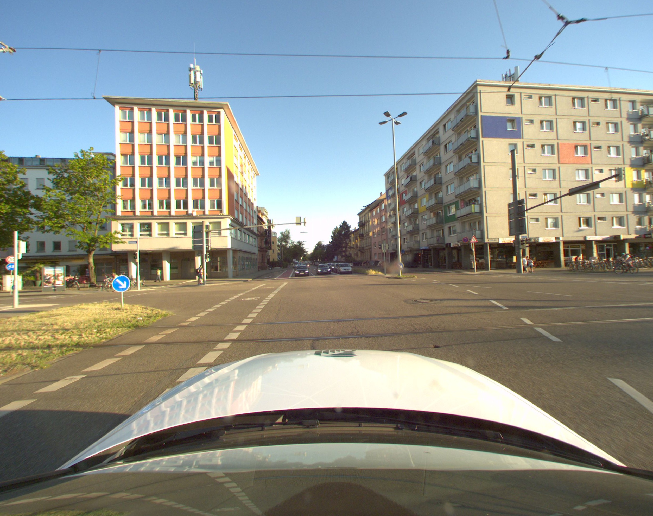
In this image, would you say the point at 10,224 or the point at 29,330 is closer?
the point at 29,330

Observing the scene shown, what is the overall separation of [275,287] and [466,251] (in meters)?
26.4

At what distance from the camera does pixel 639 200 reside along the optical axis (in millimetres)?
29620

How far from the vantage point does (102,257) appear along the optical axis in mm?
37143

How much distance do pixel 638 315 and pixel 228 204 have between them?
124 feet

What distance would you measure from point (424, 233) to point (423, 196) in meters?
5.90

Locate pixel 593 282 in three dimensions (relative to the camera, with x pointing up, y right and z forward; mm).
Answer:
(-1097, 12129, 11255)

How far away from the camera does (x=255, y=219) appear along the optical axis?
59.2 metres

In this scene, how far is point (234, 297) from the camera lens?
35.5ft

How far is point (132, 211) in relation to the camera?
3173 cm

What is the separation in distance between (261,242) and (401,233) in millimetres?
38115

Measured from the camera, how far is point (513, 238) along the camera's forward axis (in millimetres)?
24091

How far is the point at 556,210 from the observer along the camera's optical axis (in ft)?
93.1

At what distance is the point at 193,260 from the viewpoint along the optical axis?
113 ft

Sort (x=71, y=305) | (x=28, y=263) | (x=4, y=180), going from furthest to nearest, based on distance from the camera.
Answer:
(x=28, y=263)
(x=4, y=180)
(x=71, y=305)

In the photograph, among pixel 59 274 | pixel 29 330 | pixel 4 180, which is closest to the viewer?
pixel 29 330

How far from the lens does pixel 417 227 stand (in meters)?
42.4

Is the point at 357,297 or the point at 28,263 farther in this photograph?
the point at 28,263

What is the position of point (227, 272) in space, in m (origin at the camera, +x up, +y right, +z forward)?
(-1.90, -13.65, 35.00)

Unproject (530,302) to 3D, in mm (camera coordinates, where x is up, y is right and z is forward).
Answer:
(-1274, 5865, 7155)

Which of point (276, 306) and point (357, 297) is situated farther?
point (357, 297)

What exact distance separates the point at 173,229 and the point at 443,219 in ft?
118

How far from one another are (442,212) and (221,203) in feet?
98.2
